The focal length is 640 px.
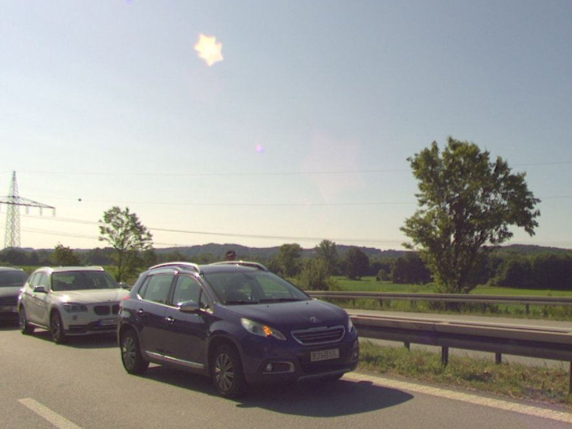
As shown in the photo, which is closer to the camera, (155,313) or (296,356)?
(296,356)

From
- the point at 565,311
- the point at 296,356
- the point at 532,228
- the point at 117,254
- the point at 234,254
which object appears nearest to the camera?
the point at 296,356

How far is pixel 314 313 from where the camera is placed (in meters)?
7.38

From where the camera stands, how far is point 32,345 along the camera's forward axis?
13853 mm

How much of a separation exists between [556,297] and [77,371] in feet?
54.8

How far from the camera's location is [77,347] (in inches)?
509

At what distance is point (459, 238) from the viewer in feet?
103

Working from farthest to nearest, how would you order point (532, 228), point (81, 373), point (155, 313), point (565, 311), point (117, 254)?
1. point (117, 254)
2. point (532, 228)
3. point (565, 311)
4. point (81, 373)
5. point (155, 313)

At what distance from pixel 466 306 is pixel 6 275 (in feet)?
60.9

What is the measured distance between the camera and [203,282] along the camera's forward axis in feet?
26.7

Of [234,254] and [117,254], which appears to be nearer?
[234,254]

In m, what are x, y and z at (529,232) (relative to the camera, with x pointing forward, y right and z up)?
(30.85, 12.04, -0.85)

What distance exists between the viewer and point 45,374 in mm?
9598

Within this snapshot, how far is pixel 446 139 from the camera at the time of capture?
32.4m

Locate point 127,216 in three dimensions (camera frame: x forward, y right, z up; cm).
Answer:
(7388, -1737, -30)

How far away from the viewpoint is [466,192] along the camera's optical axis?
3067cm

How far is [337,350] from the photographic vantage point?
23.9ft

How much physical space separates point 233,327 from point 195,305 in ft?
2.93

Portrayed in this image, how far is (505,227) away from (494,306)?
6294 millimetres

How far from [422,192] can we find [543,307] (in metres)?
9.33

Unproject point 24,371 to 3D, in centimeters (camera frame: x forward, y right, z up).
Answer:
(1016, -394, -233)

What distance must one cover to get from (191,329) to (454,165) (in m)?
24.8

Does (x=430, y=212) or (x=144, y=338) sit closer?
(x=144, y=338)
